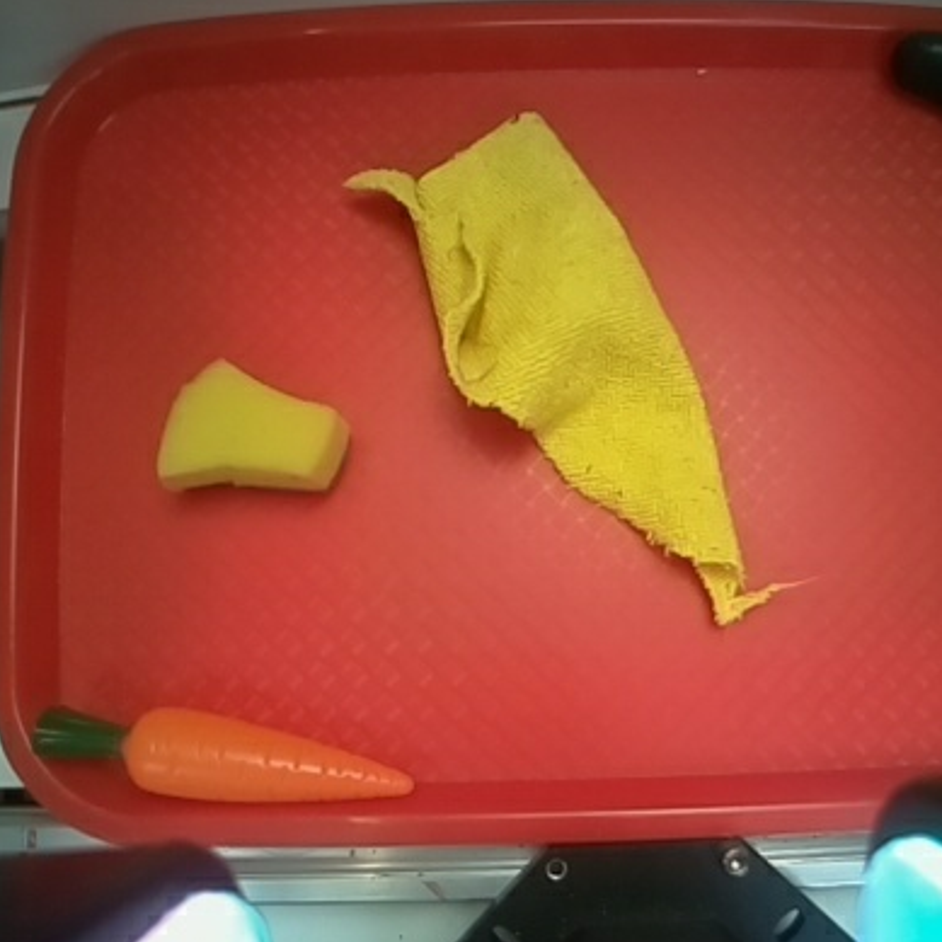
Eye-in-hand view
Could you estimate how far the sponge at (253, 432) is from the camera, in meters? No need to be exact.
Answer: Somewhere near 0.28 m.
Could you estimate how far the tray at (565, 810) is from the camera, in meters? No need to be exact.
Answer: Somewhere near 0.27 m.
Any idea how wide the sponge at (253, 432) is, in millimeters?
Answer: I'd put it at 39 mm.
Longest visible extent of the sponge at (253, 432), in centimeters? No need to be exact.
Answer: Looks like 7 cm.
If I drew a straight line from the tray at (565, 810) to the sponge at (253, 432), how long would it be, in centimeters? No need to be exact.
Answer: approx 17 cm
